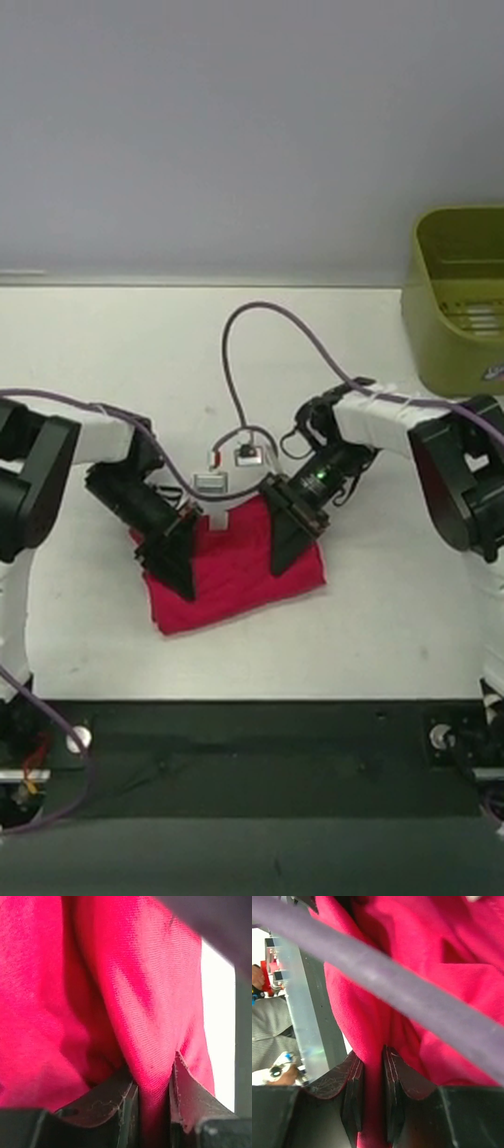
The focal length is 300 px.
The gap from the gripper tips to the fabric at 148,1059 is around 4 centimetres.
